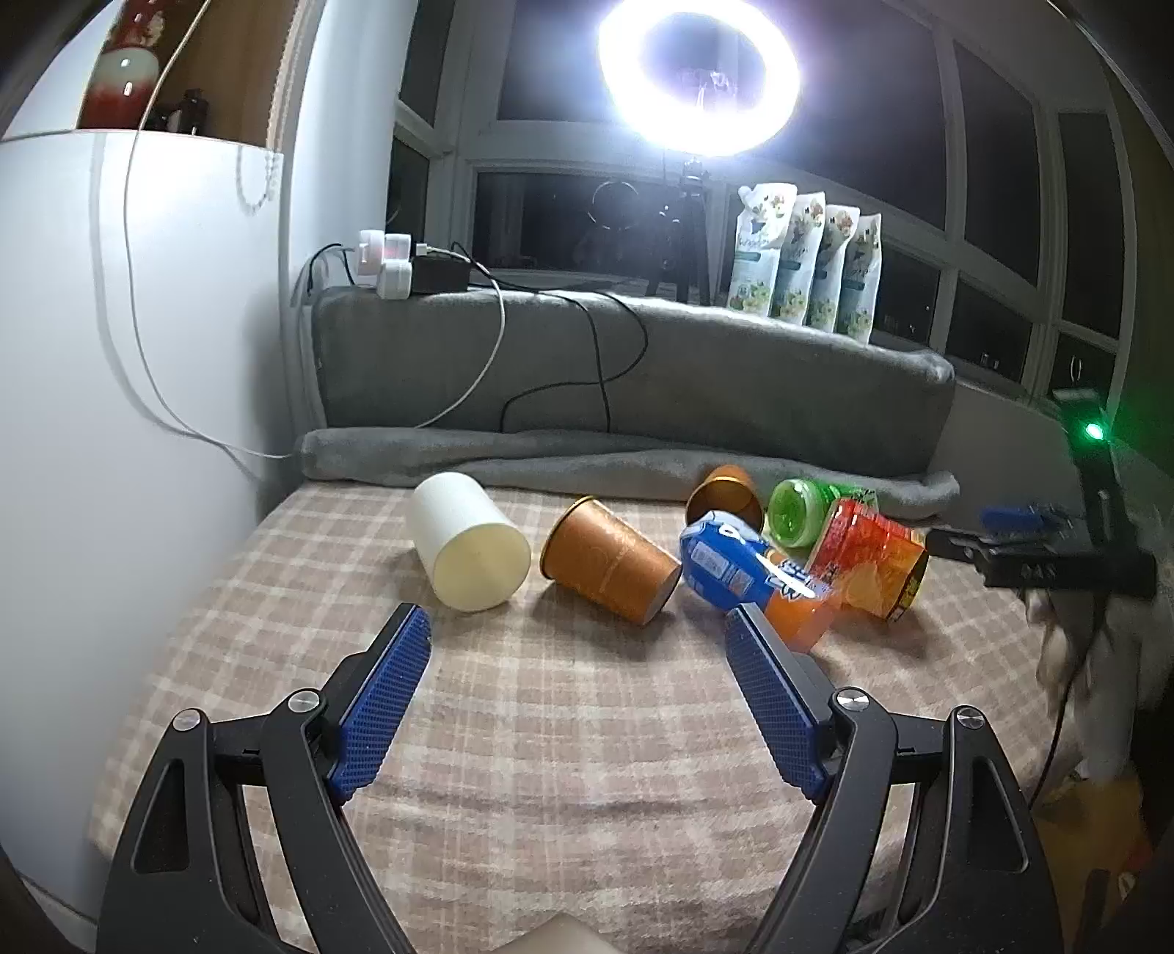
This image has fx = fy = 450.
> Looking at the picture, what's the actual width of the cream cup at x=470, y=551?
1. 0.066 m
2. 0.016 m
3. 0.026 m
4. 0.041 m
1.
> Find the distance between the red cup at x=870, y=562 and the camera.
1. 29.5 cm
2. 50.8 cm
1.
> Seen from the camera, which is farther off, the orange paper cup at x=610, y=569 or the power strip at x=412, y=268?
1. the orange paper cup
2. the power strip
2.
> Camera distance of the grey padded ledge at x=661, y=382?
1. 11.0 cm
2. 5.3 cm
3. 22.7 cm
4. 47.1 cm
4.
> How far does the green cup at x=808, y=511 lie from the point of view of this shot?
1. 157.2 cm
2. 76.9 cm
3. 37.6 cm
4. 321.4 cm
3.
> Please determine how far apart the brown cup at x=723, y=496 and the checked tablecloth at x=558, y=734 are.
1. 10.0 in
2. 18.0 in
1.
